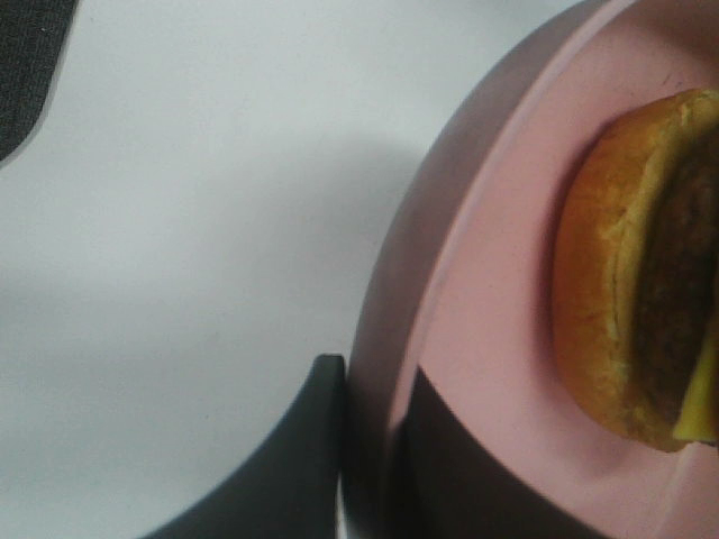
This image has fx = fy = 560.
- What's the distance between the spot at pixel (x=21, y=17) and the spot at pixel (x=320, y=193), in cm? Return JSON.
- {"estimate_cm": 14.4}
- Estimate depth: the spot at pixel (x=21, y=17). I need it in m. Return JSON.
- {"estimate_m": 0.207}
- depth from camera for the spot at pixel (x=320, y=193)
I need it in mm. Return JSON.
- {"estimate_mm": 289}
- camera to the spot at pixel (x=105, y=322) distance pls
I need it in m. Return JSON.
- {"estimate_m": 0.243}
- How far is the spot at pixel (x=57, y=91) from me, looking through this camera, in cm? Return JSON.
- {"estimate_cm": 21.8}
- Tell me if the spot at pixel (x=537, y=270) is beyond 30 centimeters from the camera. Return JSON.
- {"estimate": false}
